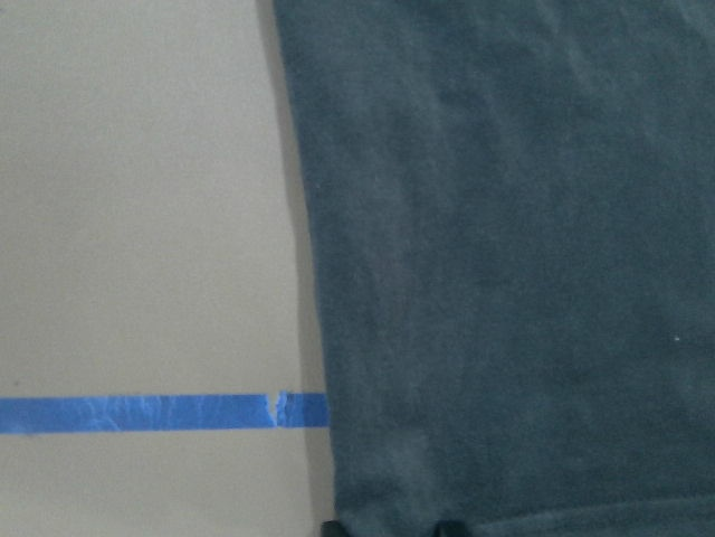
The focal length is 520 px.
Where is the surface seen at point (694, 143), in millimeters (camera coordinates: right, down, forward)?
(116, -44, 178)

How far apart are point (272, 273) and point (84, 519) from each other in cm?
8.8

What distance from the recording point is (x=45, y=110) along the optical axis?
0.151m

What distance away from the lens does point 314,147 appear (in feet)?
0.521

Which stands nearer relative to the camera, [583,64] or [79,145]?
[79,145]

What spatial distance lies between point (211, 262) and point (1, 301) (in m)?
0.059

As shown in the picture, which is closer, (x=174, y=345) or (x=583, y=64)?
(x=174, y=345)

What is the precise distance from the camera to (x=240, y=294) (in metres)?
0.155

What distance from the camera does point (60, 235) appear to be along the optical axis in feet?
0.492

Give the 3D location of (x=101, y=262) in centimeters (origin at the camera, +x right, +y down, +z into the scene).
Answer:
(-7.5, -0.3, 15.1)

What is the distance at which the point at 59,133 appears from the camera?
15.1 cm

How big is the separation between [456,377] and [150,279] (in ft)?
0.316

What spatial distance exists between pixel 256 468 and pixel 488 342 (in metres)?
0.080

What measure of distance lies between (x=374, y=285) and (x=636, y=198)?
0.093 metres

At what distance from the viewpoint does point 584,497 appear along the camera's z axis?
6.33 inches

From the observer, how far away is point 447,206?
0.539 feet

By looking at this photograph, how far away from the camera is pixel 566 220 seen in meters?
0.169

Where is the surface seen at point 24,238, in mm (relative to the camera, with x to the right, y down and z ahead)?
(-96, -9, 149)

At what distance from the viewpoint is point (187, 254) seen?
0.154 metres

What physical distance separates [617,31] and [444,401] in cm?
13.8

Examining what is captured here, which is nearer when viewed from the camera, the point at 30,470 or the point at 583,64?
the point at 30,470
